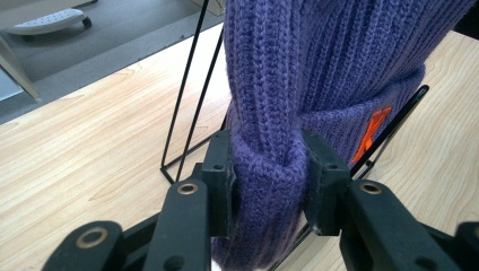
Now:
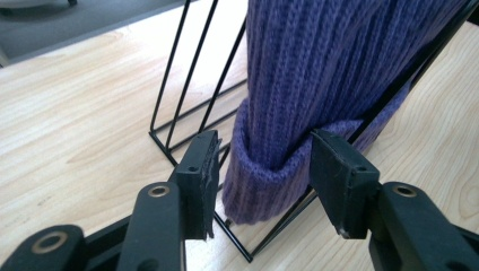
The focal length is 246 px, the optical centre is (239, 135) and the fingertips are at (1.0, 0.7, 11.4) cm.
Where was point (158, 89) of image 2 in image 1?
[169, 124]
